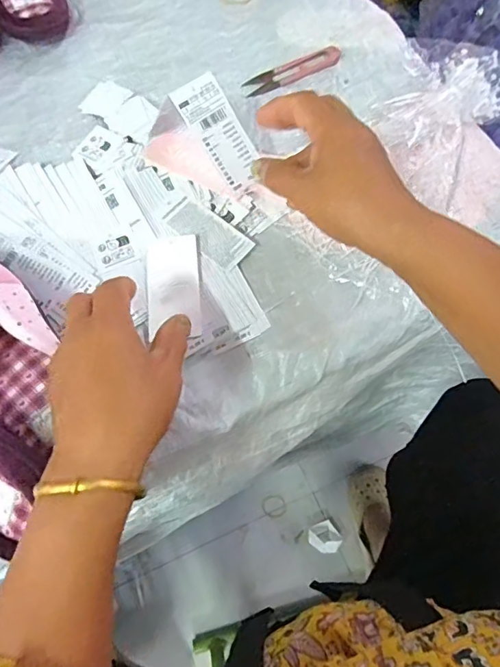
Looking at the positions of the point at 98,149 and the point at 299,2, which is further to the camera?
the point at 299,2

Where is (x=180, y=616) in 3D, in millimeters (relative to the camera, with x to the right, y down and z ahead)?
(-113, 460, 807)

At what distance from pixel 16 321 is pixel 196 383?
0.142m

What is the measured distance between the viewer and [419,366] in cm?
61.6

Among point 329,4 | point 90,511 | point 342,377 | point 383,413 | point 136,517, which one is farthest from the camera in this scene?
point 383,413

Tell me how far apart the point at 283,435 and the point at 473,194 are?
280 mm

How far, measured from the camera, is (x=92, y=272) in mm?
434

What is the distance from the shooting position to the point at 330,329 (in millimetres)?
416

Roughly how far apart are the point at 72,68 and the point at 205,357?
14.08 inches

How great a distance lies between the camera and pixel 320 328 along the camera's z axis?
41.6 centimetres

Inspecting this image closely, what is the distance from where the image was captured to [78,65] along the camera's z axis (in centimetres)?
53.0

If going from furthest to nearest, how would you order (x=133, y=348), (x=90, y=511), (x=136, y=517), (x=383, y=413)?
(x=383, y=413)
(x=136, y=517)
(x=133, y=348)
(x=90, y=511)

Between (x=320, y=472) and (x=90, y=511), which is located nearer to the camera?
(x=90, y=511)

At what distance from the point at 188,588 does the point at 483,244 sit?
74.9cm

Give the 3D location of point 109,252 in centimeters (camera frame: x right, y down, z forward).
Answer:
(-12.5, -7.2, 44.2)

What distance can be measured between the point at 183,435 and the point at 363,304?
0.184 meters

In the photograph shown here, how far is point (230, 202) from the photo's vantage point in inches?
17.93

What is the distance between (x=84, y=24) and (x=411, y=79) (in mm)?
356

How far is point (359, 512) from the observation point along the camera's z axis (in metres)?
0.822

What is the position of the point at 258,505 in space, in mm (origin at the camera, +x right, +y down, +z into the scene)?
(15, 299, 862)

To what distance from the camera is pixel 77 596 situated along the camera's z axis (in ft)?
0.819

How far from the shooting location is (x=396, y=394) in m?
0.689

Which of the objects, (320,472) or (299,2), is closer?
(299,2)
